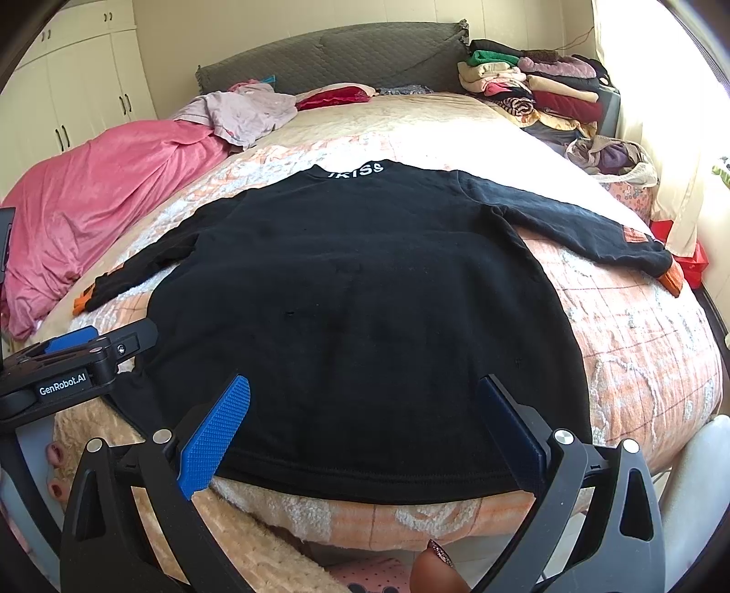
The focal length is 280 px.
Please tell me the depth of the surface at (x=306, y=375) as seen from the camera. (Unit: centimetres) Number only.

20.2

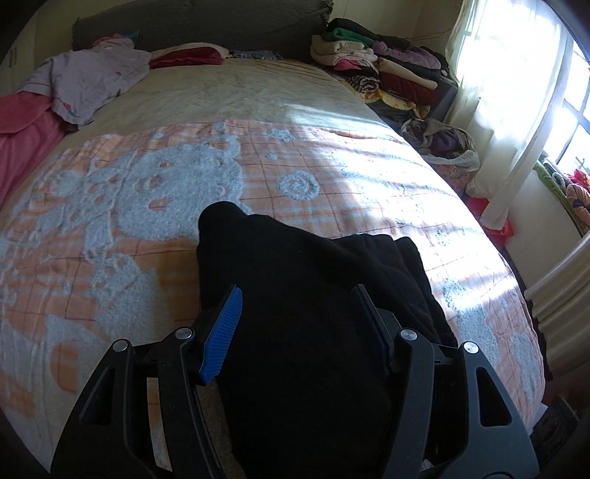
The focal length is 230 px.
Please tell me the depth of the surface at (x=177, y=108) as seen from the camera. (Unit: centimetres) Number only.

46.2

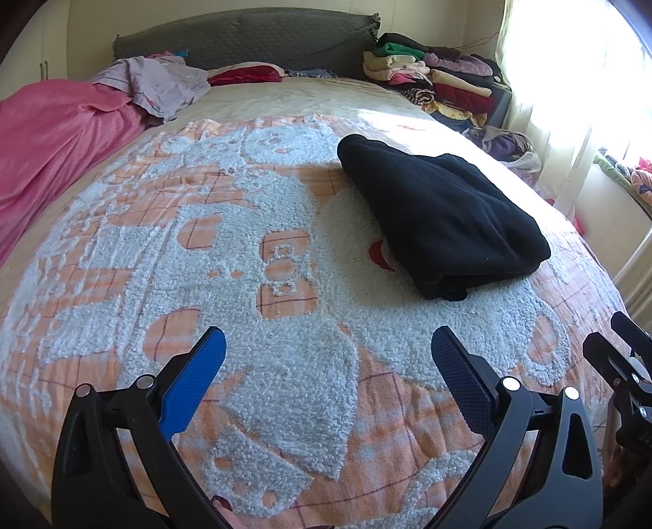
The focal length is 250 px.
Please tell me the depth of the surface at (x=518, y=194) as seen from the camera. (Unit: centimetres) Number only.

41.2

